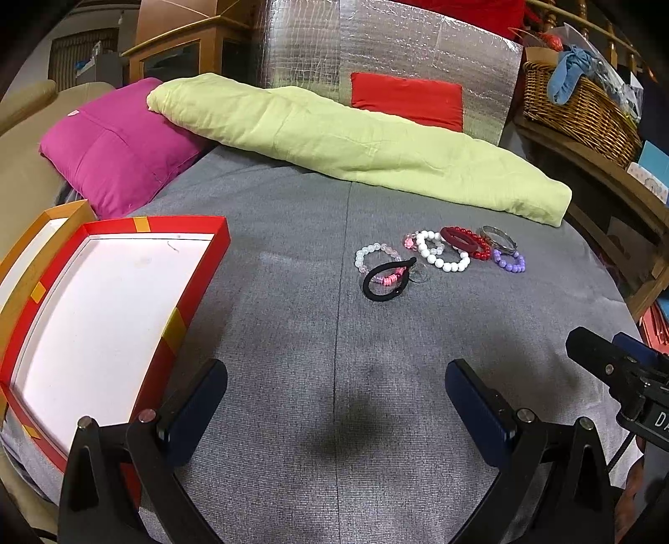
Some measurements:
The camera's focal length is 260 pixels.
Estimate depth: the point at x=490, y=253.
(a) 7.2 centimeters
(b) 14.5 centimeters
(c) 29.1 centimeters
(c)
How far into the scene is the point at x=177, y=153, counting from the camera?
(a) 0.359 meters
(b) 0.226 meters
(a)
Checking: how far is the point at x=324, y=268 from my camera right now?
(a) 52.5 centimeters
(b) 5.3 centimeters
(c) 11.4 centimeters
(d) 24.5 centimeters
(d)
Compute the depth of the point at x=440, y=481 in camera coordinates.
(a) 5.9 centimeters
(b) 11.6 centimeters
(b)
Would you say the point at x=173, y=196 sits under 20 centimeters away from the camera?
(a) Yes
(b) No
(b)
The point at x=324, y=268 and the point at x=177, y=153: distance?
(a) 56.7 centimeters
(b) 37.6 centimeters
(b)
